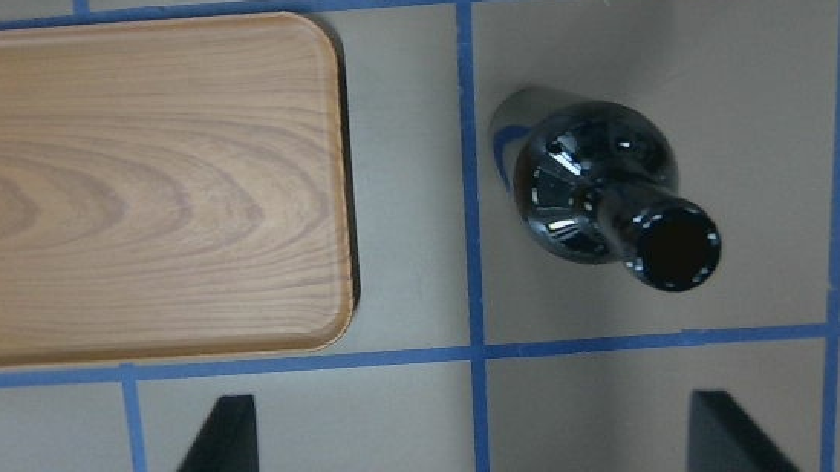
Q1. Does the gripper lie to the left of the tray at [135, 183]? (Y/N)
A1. N

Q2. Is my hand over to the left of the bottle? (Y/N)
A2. Y

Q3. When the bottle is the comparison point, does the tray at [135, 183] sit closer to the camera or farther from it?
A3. farther

